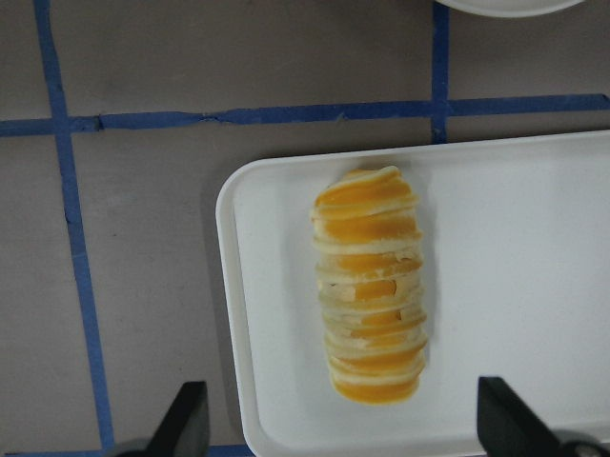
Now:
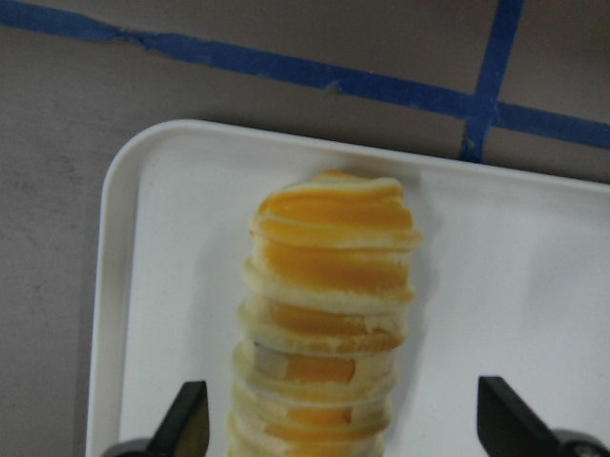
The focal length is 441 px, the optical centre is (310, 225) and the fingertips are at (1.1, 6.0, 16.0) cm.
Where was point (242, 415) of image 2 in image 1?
[334, 331]
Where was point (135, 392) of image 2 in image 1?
[259, 341]
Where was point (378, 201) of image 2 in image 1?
[386, 181]
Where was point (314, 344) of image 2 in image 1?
[368, 274]
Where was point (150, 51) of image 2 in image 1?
[222, 124]
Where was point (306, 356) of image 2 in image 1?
[365, 283]
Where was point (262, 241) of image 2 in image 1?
[322, 222]
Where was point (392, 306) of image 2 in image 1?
[409, 242]
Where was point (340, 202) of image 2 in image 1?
[363, 187]
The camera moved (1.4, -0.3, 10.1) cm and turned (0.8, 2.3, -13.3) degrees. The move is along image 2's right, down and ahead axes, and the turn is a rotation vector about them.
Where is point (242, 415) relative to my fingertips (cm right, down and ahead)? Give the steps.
Match in image 1: (334, 331)
Lens distortion: small
With the camera's turn undone = (334, 331) rotated by (-0.8, -2.3, 13.3) degrees = (291, 338)
Shift in y = 338 - 415 = -77 px
Pixels from centre = 338 - 225 = 113 px
Depth = (focal length * move down - pixels from centre * move ahead) / shift = (441 * (-0.3) - 113 * 10.1) / (-77) = (-132.3 - 1141.3) / (-77) = -1273.6 / (-77) = 16.5 cm
Right of the camera = (x - centre x) * depth / focal length = (242 - 310) * 16.5 / 441 = -2.5 cm
Down from the camera = (y - centre y) * depth / focal length = (415 - 225) * 16.5 / 441 = 7.1 cm
Offset = (right, down, depth) - fingertips = (-2.5, 7.1, 16.5) - (1.1, 6.0, 16.0) = (-3.6, 1.1, 0.5) cm
Between the fingers? maybe
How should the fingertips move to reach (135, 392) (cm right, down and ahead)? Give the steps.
Match in image 1: (259, 341)
Lens distortion: small
With the camera's turn undone = (259, 341) rotated by (-0.8, -2.3, 13.3) degrees = (215, 331)
Shift in x = 215 - 135 = 80 px
Pixels from centre = 215 - 310 = -95 px
Depth = (focal length * move right - pixels from centre * move ahead) / shift = (441 * 1.4 - (-95) * 10.1) / 80 = (617.4 - (-959.5)) / 80 = 1576.9 / 80 = 19.7 cm
Right of the camera = (x - centre x) * depth / focal length = (135 - 310) * 19.7 / 441 = -7.8 cm
Down from the camera = (y - centre y) * depth / focal length = (392 - 225) * 19.7 / 441 = 7.5 cm
Offset = (right, down, depth) - fingertips = (-7.8, 7.5, 19.7) - (1.1, 6.0, 16.0) = (-8.9, 1.5, 3.7) cm
Between the fingers? no
